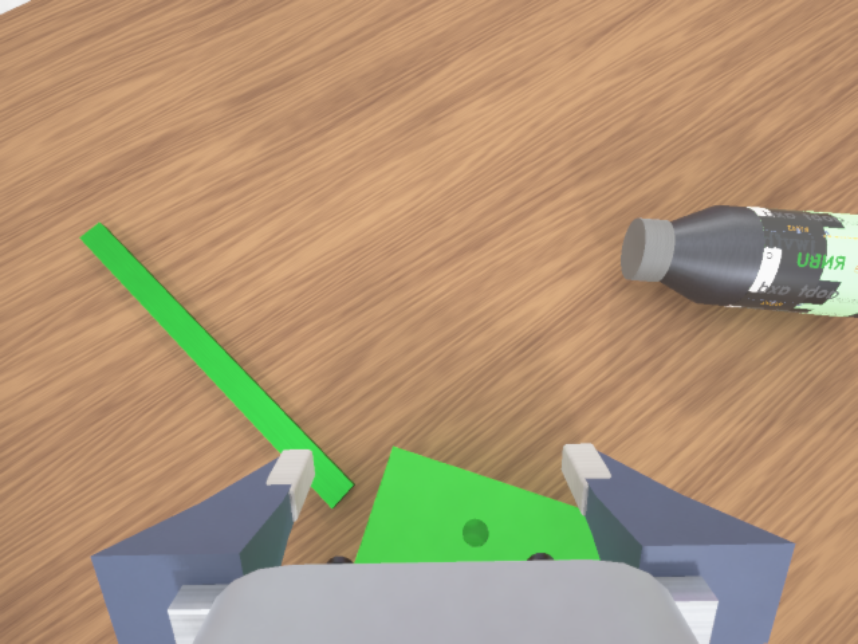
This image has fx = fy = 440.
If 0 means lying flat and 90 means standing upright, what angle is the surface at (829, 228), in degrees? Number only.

12

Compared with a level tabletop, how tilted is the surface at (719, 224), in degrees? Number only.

28

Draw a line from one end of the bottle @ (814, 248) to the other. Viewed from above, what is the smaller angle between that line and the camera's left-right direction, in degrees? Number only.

6

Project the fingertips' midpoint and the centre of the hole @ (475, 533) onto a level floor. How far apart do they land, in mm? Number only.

27

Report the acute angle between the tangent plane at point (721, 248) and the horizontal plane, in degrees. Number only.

32

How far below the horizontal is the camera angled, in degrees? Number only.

71

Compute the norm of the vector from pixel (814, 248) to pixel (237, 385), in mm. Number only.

269

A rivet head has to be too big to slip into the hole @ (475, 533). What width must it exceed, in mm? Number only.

9

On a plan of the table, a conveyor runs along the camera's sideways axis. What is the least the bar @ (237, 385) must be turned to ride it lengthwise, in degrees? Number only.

42

